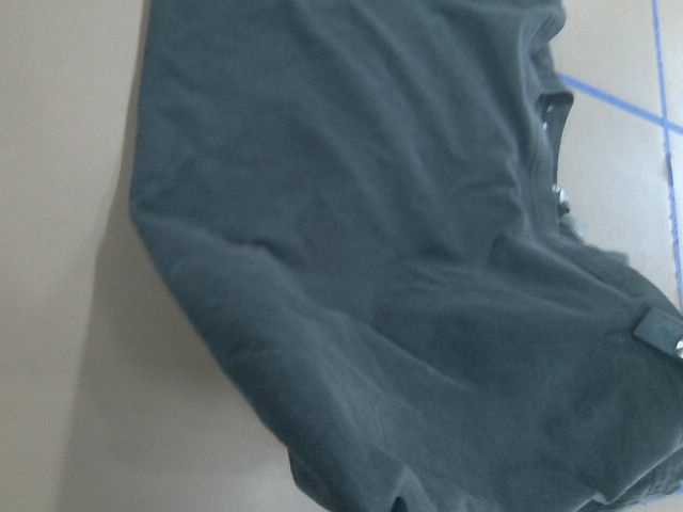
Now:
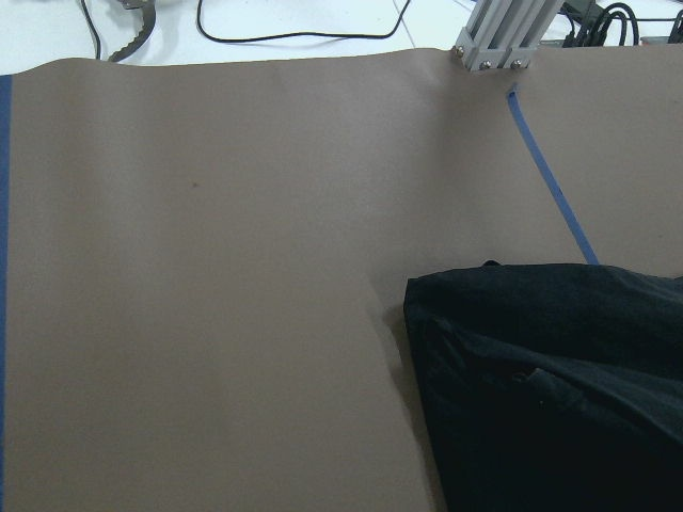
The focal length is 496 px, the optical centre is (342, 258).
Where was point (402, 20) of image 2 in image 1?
out of view
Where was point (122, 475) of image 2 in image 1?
out of view
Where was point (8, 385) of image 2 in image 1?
out of view
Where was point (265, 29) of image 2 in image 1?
out of view
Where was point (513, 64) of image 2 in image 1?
out of view
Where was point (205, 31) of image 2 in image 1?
out of view
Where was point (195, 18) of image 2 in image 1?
out of view
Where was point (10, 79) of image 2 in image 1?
out of view
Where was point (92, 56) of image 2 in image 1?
out of view
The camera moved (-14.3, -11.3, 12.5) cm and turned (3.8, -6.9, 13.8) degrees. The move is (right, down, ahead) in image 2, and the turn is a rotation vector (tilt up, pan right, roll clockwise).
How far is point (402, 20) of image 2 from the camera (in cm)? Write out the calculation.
Match in image 1: out of view, so can't triangulate
Estimated depth ~ 63.5 cm
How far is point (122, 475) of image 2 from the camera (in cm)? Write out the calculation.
Match in image 1: out of view, so can't triangulate
Estimated depth ~ 25.8 cm
